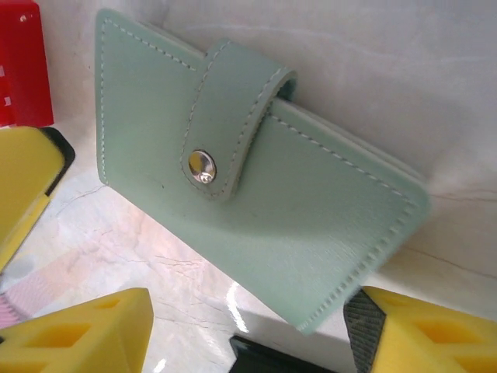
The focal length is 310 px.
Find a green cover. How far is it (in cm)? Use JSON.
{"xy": [306, 207], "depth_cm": 7.7}
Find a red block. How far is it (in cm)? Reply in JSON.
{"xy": [25, 88], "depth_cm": 14.8}
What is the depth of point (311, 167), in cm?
7.3
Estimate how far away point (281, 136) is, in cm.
7.4
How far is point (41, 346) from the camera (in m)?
0.065
